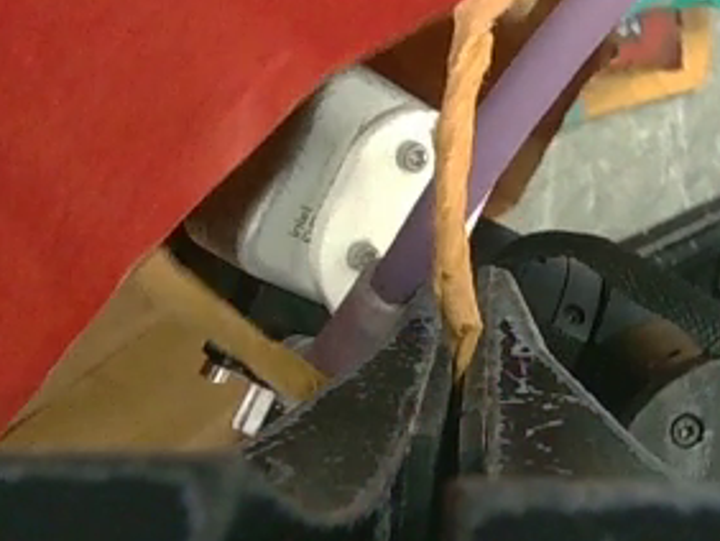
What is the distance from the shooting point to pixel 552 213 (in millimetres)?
565

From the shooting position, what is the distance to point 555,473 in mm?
75

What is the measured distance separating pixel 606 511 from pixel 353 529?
20mm

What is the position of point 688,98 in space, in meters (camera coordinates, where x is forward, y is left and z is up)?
(0.625, -0.214, 0.112)

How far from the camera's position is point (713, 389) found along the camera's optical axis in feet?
0.597

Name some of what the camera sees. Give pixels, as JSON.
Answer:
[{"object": "tan loop handle", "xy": [458, 156]}]

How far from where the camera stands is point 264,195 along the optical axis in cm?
17.9

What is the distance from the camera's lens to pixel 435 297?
12.7cm

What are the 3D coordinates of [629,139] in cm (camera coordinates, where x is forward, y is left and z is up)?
(59.7, -16.6, 8.0)

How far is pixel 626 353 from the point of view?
0.672ft

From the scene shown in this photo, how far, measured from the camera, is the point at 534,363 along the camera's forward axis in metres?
0.102

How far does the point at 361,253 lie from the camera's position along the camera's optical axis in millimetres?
179
